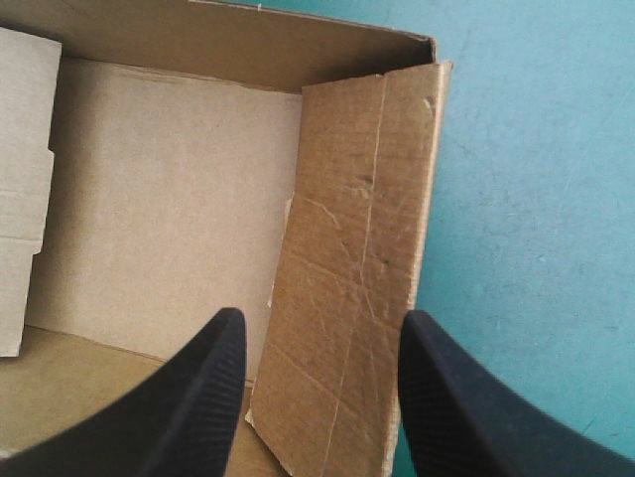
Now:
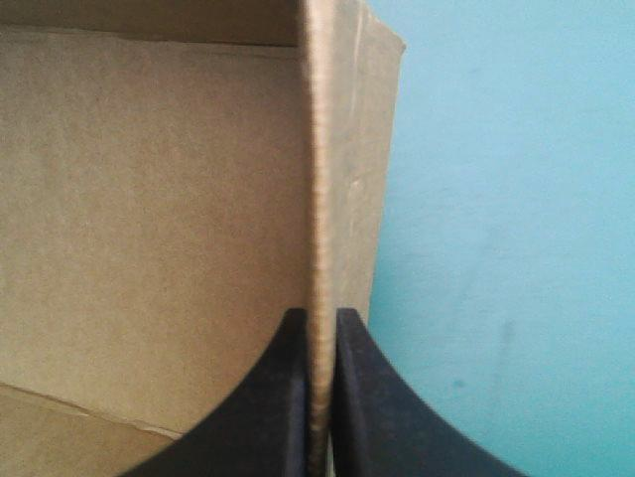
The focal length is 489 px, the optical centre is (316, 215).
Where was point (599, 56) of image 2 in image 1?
out of view
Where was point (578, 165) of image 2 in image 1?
out of view
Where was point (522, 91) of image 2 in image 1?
out of view
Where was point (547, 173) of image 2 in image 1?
out of view
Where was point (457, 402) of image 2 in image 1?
out of view
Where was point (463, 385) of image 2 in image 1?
out of view
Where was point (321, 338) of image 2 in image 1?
moved
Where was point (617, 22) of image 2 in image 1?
out of view
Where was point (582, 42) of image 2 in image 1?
out of view
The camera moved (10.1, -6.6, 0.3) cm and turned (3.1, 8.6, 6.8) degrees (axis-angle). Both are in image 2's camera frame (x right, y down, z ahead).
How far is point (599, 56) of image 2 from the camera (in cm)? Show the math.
Same point in image 1: out of view, so can't triangulate
Depth by eye ≈ 27.5 cm
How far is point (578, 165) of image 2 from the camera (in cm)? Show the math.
Same point in image 1: out of view, so can't triangulate
Depth by eye ≈ 27.5 cm
